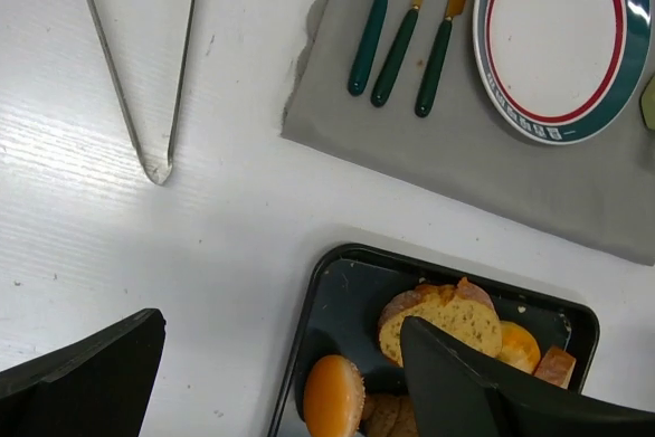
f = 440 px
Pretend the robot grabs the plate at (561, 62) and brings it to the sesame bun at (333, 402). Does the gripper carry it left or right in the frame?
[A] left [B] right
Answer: A
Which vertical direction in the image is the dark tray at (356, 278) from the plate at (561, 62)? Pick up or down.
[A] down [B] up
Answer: A
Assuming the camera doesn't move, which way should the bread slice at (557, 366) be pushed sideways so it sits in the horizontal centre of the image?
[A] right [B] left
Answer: B
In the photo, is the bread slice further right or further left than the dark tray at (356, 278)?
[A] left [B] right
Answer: B
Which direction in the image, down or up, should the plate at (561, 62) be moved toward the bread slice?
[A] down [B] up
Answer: A
